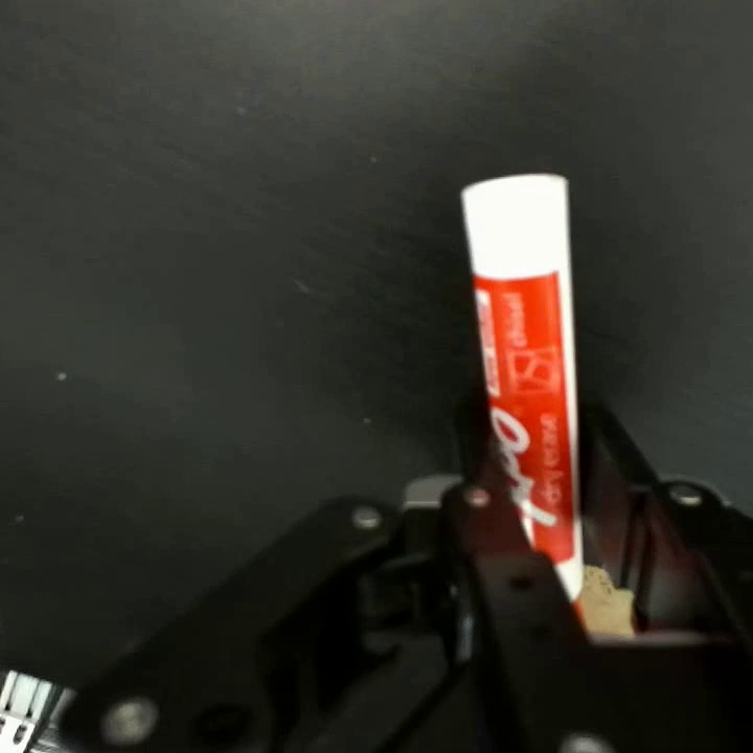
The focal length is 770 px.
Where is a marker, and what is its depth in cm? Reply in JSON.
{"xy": [526, 345], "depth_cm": 14.4}
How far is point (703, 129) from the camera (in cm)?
15.4
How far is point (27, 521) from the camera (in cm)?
18.0
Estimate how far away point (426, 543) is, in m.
0.123
